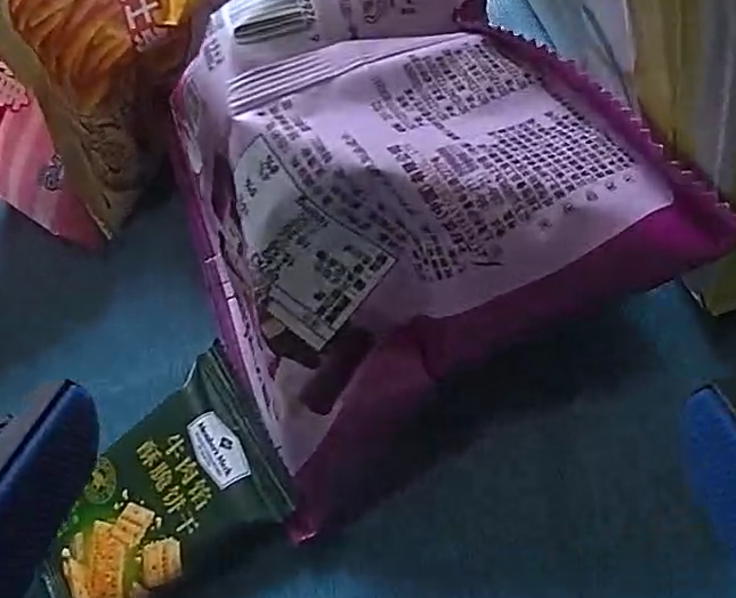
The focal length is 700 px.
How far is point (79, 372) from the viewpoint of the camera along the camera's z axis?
0.704ft

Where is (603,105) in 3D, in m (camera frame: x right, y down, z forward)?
(0.046, -0.036, 0.126)

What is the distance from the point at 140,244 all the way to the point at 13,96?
6.7 centimetres

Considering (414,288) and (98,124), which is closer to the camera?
(414,288)

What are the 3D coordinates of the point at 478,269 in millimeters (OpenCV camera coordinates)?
(20, -5, 124)

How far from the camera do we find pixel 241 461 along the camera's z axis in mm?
170

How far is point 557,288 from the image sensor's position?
12.3 centimetres

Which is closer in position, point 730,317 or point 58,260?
point 730,317

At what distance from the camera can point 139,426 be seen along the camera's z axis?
18.3 centimetres

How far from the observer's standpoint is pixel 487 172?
0.120m

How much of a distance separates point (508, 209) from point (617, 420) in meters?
0.064

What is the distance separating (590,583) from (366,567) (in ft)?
0.171

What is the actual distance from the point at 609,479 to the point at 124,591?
0.405 ft

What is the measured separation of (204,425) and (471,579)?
0.076 m

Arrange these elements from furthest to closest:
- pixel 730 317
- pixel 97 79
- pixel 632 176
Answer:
1. pixel 97 79
2. pixel 730 317
3. pixel 632 176

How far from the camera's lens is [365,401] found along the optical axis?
142mm

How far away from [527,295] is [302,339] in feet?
0.143

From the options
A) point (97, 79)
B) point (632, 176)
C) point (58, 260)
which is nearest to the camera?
point (632, 176)

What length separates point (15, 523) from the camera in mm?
83

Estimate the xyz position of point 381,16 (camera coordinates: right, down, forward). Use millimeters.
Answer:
(3, -59, 139)

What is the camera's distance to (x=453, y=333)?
0.435 ft

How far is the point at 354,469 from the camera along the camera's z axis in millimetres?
153

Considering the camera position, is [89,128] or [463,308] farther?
[89,128]
